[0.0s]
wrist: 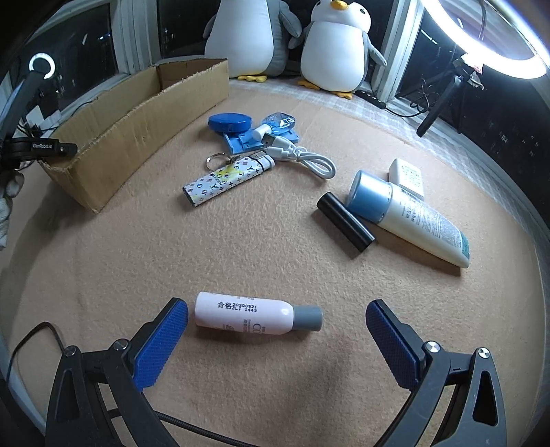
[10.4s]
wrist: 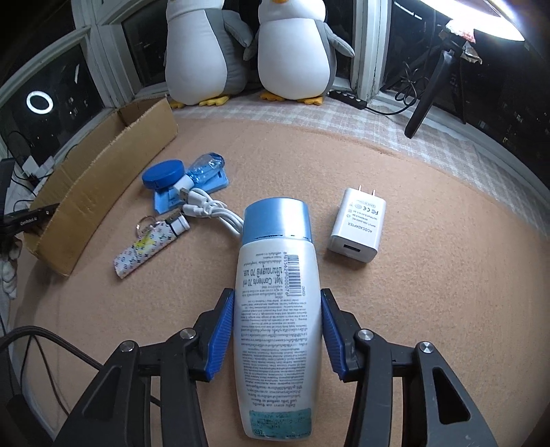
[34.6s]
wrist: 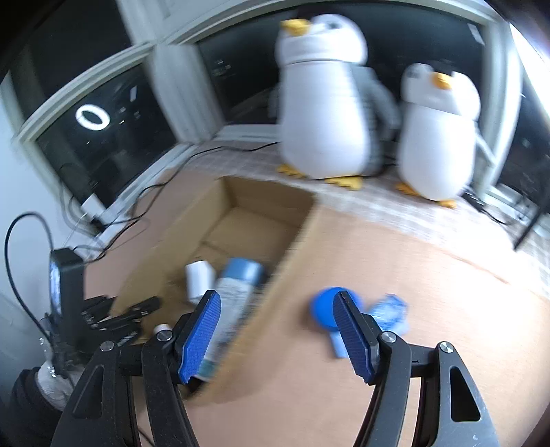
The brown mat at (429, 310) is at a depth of 179 mm.
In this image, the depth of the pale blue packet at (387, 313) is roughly 178 mm.
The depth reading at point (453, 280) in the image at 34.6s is 188 mm.
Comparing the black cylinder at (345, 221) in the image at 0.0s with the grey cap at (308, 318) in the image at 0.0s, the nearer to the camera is the grey cap.
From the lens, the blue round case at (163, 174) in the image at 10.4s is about 189 mm away.
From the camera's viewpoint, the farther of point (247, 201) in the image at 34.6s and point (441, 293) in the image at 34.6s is point (247, 201) in the image at 34.6s.
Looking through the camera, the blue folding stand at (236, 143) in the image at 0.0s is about 202 mm away.
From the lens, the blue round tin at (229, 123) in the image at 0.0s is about 191 mm away.
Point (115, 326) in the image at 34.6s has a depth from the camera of 164 mm.
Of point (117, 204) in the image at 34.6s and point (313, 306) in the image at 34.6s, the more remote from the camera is point (117, 204) in the image at 34.6s.
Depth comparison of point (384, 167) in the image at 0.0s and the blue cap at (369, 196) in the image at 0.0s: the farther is point (384, 167) in the image at 0.0s.
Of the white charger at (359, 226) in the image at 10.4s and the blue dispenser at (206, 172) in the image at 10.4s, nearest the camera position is the white charger.
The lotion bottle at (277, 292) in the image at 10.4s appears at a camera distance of 96 mm.
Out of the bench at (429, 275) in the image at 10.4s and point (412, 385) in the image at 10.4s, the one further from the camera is the bench at (429, 275) in the image at 10.4s.
